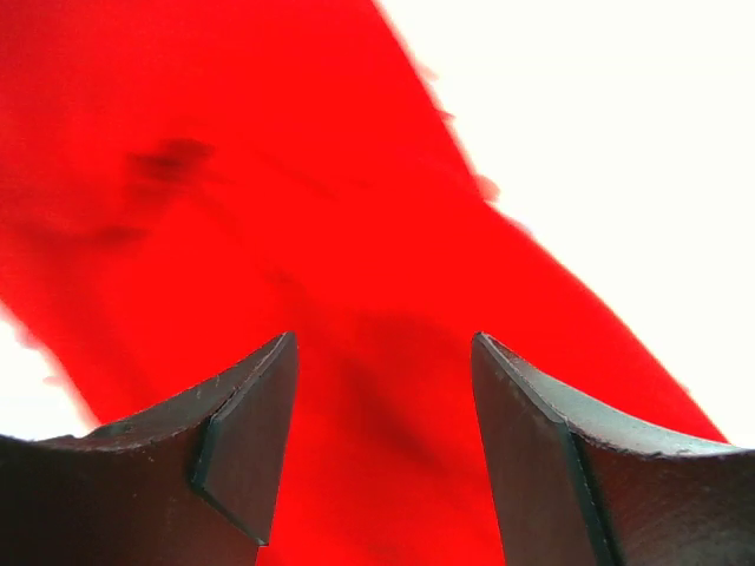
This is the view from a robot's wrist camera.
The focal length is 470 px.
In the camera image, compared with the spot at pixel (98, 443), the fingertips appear higher.
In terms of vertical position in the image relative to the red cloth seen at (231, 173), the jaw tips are further down.
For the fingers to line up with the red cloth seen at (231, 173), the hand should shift 0.064m left.
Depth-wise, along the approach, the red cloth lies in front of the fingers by 0.080m.
